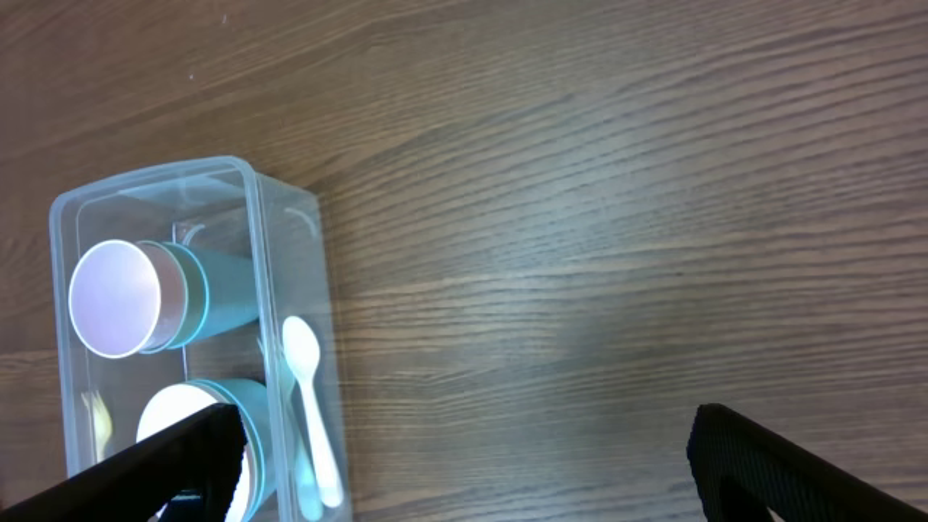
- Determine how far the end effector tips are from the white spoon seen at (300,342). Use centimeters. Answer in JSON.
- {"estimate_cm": 31.3}
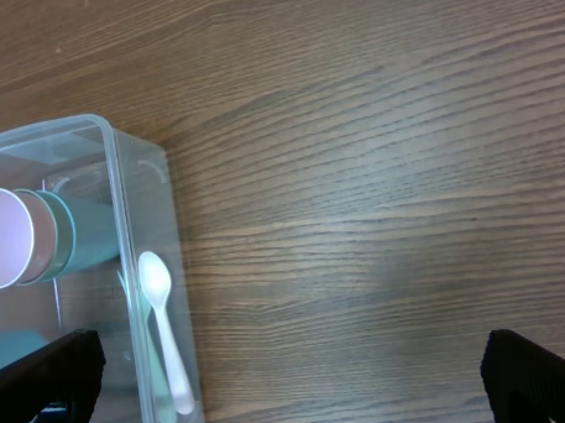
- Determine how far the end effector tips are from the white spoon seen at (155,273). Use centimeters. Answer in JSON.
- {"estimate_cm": 32.0}
